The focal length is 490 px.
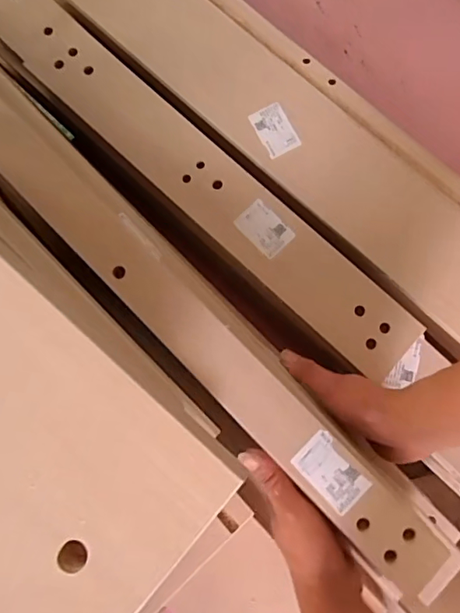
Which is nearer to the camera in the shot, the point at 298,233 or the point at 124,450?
the point at 124,450

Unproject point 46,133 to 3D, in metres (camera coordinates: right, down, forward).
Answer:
(-0.177, -0.172, 0.485)

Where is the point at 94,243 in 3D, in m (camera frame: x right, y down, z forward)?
(-0.120, -0.060, 0.455)

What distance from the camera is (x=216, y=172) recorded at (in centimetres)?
53.4

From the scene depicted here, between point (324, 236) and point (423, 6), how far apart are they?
0.44m

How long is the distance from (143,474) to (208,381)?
0.705 ft

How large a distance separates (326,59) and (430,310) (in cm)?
39.9

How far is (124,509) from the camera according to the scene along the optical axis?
8.37 inches

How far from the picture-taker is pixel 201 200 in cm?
53.6

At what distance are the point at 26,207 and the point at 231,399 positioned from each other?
0.25m

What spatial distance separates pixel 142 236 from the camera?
463 mm

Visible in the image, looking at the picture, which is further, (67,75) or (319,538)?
(67,75)

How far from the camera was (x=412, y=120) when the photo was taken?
631mm

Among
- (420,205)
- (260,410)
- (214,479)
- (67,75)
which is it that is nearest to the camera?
(214,479)

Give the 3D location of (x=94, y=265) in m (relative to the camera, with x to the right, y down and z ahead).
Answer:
(-0.118, -0.040, 0.451)

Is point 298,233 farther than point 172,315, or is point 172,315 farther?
point 298,233

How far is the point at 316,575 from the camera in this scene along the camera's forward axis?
40.6cm

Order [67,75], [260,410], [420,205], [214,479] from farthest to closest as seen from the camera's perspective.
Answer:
[67,75] → [420,205] → [260,410] → [214,479]

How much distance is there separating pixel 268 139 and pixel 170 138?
0.11 m

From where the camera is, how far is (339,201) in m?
0.51

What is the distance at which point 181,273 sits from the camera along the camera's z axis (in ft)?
1.49

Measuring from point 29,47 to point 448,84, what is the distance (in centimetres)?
56.1

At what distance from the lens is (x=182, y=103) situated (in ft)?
1.81
